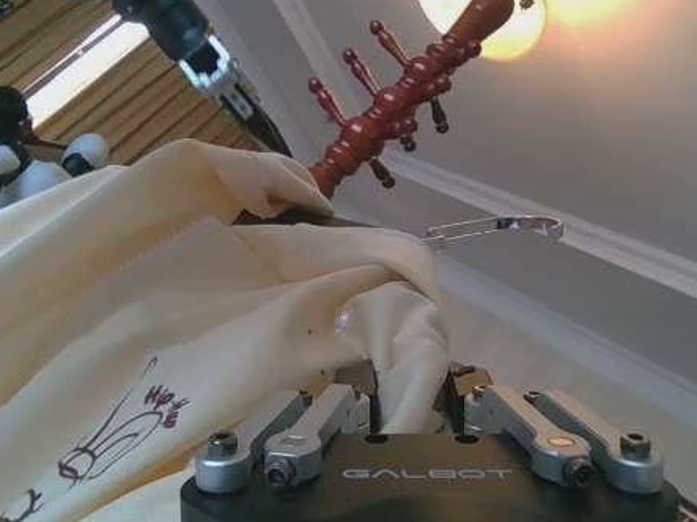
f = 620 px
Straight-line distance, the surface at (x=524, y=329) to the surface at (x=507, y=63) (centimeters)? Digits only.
217.3
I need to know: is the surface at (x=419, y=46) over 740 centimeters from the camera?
No
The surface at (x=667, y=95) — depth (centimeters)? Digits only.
222.5
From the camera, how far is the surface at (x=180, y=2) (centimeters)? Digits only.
51.3
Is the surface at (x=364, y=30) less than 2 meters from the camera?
No
